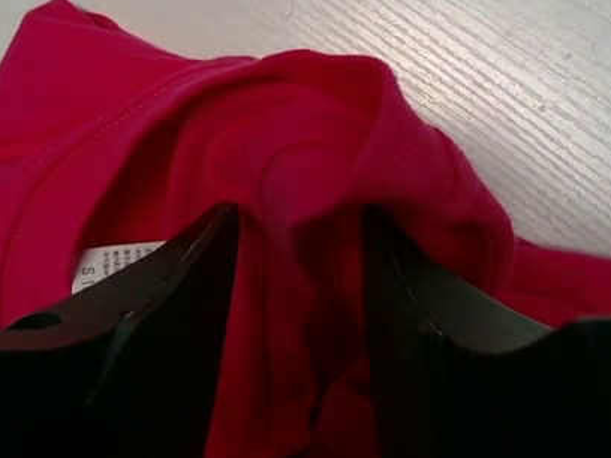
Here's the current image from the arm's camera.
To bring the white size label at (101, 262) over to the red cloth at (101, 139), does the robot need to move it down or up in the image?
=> Up
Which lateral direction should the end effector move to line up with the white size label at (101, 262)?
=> Left
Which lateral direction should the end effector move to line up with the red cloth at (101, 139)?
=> Left
